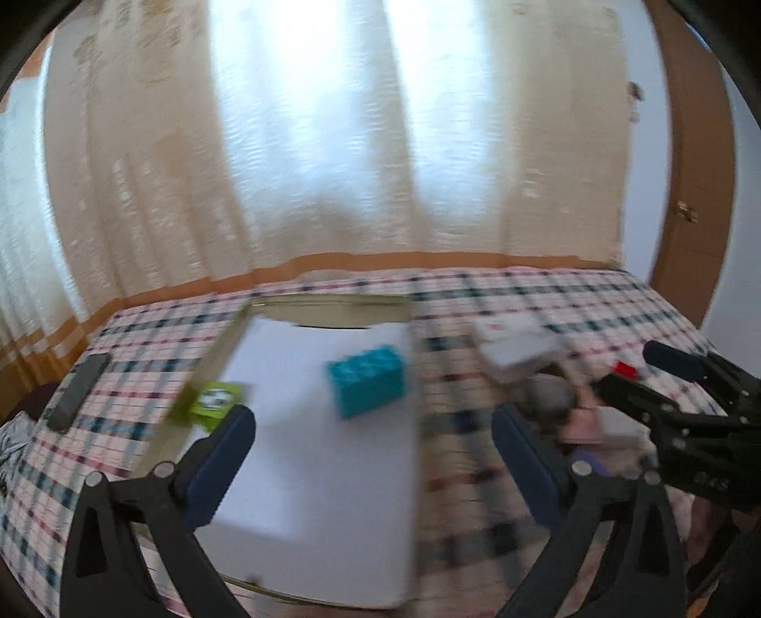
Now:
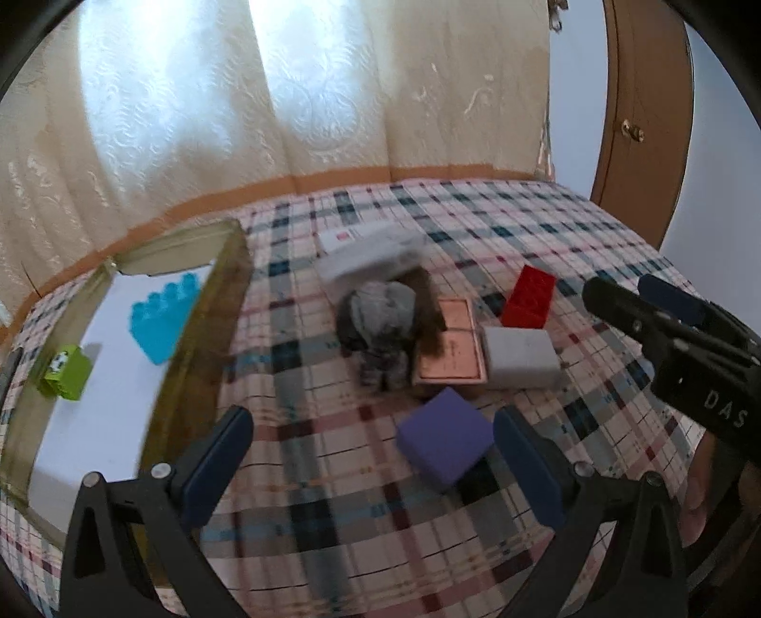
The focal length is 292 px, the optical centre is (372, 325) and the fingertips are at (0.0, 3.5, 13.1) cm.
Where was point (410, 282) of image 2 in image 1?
[556, 374]
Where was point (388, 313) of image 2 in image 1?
[557, 399]
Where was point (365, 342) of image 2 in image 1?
[537, 416]
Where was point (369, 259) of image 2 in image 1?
[529, 354]
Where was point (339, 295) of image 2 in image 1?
[509, 379]
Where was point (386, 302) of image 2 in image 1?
[555, 391]
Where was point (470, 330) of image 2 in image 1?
[589, 408]
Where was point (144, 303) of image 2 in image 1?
[343, 363]
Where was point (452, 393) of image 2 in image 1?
[582, 450]
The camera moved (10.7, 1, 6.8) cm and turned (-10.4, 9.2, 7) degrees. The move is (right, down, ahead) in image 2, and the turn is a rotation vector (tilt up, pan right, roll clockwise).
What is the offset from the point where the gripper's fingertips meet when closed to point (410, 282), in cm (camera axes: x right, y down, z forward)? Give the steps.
Match in image 1: (556, 374)
Lens distortion: too large to triangulate
Estimated depth ~ 18.7 cm
Right of the camera = (x - centre x) * depth / focal length = (410 - 372) * 18.7 / 292 = 2.4 cm
Down from the camera = (y - centre y) * depth / focal length = (282 - 325) * 18.7 / 292 = -2.8 cm
Offset = (right, down, depth) - fingertips = (2.4, -2.8, 18.7) - (0.0, 3.5, 13.1) = (2.4, -6.3, 5.6) cm
Between the fingers? no
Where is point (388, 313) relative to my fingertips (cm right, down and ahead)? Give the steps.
Match in image 1: (557, 399)
Lens distortion: too large to triangulate
Estimated depth ~ 14.6 cm
Right of the camera = (x - centre x) * depth / focal length = (388 - 372) * 14.6 / 292 = 0.8 cm
Down from the camera = (y - centre y) * depth / focal length = (313 - 325) * 14.6 / 292 = -0.6 cm
Offset = (right, down, depth) - fingertips = (0.8, -0.6, 14.6) - (0.0, 3.5, 13.1) = (0.8, -4.1, 1.5) cm
Between the fingers? no
